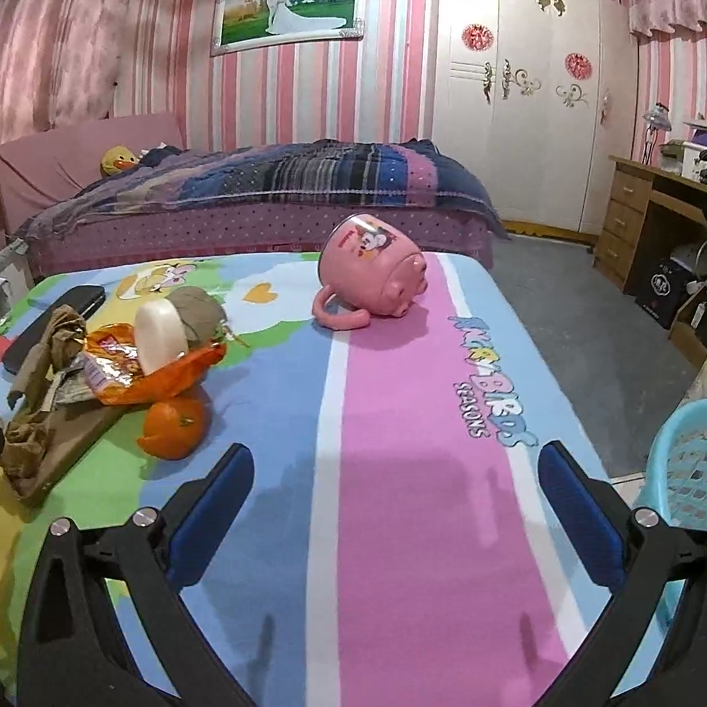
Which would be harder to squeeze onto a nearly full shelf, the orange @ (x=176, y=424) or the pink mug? the pink mug
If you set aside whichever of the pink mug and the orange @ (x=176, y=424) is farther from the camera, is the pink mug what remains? no
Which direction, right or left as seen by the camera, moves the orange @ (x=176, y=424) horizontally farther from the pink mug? left
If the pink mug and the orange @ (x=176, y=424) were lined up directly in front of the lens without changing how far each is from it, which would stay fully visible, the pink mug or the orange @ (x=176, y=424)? the orange
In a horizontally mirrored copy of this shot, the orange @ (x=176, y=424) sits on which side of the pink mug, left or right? right
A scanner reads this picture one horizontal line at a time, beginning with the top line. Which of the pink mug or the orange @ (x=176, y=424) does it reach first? the pink mug
